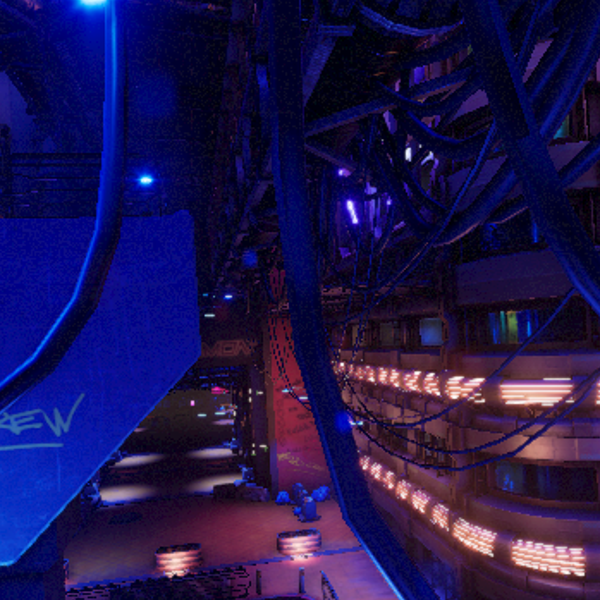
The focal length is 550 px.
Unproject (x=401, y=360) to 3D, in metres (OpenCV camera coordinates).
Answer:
(4.31, 2.64, 23.42)

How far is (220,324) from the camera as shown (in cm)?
3908

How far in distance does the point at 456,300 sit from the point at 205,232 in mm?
24212

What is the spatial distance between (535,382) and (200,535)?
2256cm

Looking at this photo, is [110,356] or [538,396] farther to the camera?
[538,396]

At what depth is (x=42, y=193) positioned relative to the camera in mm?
38077

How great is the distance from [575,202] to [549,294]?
2871 millimetres

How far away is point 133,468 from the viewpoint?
48.8 m

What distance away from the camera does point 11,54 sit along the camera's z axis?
784 inches

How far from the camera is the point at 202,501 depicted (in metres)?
37.5

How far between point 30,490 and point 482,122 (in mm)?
16276

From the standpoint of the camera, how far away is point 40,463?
9.61 m

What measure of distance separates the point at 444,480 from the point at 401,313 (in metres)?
6.95

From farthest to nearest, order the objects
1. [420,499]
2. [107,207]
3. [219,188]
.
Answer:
[219,188] → [420,499] → [107,207]

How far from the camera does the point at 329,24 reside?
5.28 m

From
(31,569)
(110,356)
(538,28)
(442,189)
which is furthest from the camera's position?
(442,189)

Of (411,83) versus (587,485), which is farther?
(411,83)

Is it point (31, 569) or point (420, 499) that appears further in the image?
point (420, 499)

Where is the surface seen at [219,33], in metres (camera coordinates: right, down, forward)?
(-2.02, -6.56, 14.00)

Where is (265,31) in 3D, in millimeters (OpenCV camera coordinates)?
(-585, -4453, 9461)

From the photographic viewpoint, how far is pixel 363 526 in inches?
60.9

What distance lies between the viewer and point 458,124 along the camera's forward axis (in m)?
18.5

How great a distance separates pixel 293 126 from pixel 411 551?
25738 mm
